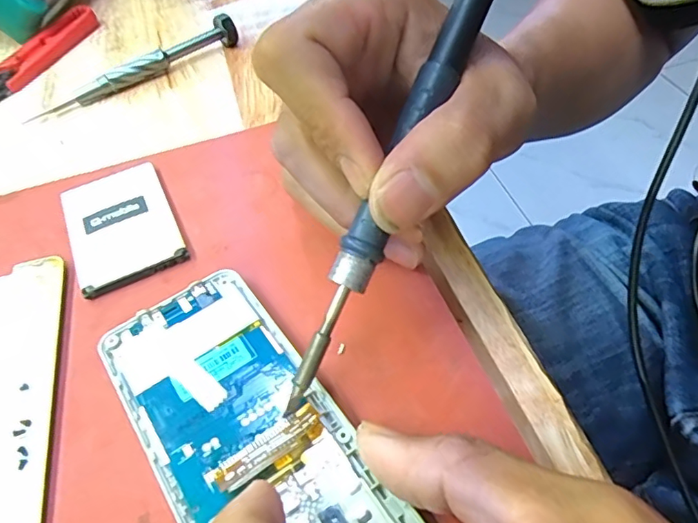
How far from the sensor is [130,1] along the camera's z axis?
1.165 ft

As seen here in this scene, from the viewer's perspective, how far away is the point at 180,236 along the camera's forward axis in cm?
20.2

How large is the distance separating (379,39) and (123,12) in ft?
0.90

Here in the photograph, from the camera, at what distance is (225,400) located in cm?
15.5

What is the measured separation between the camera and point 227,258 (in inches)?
7.80

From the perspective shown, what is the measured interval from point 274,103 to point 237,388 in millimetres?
165

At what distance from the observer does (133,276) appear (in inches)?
7.56

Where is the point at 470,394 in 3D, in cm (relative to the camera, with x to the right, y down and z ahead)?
(3.6, 4.0, 15.6)

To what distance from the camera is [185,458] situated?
0.475ft

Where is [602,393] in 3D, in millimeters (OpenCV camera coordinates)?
(158, 82, 325)

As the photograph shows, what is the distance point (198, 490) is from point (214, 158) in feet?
0.48

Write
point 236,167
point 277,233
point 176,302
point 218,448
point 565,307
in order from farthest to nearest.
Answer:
point 565,307 → point 236,167 → point 277,233 → point 176,302 → point 218,448

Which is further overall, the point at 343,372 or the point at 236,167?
the point at 236,167

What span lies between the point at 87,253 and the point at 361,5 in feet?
0.45

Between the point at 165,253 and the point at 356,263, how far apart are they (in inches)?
3.42

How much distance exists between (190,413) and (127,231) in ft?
0.29

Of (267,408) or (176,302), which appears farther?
(176,302)

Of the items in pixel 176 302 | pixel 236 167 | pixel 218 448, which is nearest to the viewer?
pixel 218 448

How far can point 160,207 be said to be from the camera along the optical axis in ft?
0.69

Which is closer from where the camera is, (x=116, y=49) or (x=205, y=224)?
(x=205, y=224)

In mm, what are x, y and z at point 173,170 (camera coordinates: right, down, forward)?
(-78, -41, 232)

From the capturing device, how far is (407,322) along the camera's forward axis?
0.17 meters

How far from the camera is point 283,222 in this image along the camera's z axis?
20.9 centimetres
